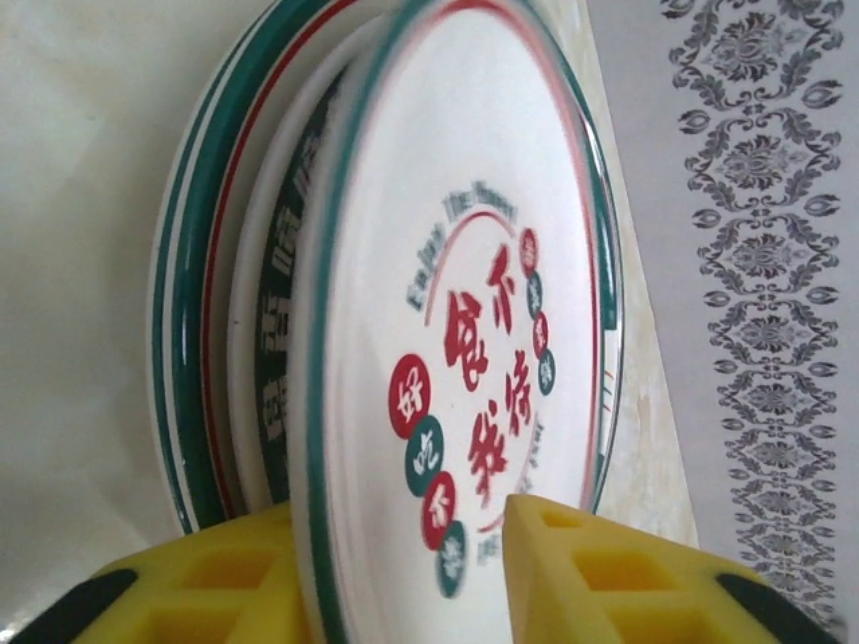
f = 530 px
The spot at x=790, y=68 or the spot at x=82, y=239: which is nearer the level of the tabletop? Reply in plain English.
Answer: The spot at x=82, y=239 is lower.
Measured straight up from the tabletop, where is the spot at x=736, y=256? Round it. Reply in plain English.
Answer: It's 2 in up.
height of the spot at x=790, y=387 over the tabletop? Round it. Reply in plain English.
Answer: It's 3 in up.
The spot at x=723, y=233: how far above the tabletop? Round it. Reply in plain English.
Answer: Its height is 2 in.
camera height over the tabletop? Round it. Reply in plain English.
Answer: It's 4 in up.
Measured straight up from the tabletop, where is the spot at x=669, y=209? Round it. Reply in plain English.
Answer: Its height is 1 in.
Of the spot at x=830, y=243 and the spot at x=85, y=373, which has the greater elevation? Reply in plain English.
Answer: The spot at x=830, y=243 is higher.
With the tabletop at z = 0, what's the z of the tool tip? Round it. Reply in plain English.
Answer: The tips are 2 in up.
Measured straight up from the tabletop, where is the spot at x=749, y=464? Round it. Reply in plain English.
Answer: It's 2 in up.
